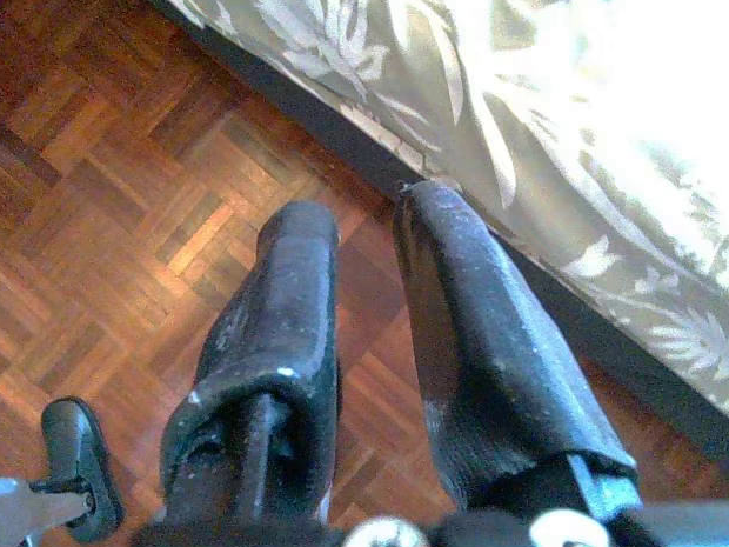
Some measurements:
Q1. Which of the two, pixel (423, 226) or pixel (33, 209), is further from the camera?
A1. pixel (33, 209)

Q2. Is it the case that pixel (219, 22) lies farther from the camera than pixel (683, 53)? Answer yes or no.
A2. yes

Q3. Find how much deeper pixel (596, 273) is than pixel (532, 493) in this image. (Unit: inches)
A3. 11.8

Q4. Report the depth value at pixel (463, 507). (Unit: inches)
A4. 3.1

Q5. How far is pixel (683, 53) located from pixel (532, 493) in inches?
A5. 11.9

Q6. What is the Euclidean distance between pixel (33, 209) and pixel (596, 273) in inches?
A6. 29.8

